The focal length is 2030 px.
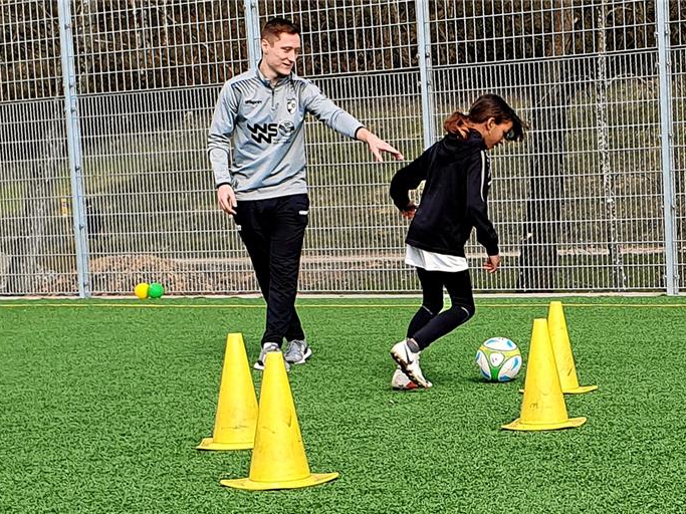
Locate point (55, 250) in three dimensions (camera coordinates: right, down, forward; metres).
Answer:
(-3.23, -0.07, 22.76)

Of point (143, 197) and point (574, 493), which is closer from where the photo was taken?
point (574, 493)

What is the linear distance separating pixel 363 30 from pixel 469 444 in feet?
39.6

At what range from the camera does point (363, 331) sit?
1555 centimetres

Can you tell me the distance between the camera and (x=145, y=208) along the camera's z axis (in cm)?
2199

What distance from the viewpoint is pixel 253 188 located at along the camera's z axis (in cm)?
1265

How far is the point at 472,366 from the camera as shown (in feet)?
39.5

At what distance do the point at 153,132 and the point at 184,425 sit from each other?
12.4 m

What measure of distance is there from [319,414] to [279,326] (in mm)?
2724

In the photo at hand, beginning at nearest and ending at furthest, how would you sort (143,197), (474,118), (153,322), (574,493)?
(574,493)
(474,118)
(153,322)
(143,197)

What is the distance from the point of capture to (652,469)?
733cm

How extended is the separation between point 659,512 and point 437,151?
5020mm

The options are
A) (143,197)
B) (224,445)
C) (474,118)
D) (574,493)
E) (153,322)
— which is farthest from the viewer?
(143,197)

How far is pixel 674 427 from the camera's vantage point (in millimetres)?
8558

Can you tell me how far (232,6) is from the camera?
20.9 m

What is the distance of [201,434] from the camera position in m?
9.08

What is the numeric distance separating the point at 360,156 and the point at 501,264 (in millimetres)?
1833

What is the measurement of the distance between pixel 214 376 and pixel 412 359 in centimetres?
189

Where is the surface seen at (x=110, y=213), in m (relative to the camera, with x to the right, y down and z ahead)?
(-2.54, -0.48, 22.23)

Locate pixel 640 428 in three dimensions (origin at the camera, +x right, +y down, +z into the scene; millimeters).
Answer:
(1260, 726, 8583)

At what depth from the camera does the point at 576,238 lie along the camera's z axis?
19196mm

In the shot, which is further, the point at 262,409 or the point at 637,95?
the point at 637,95

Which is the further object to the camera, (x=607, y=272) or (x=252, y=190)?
(x=607, y=272)
